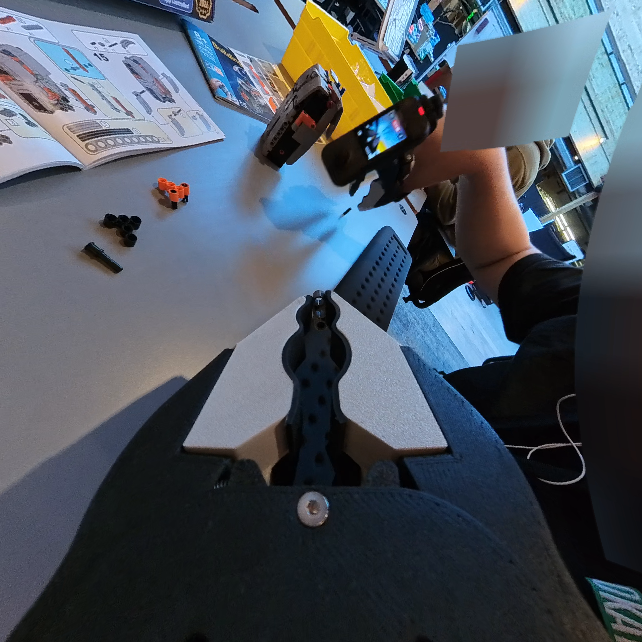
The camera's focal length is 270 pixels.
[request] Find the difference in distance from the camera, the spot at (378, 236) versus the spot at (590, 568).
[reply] 32.9 cm.
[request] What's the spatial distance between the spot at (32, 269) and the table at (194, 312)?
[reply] 9.6 cm.
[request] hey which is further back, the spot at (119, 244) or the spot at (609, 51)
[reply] The spot at (609, 51).
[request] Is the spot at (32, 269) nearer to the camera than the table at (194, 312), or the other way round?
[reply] The spot at (32, 269).
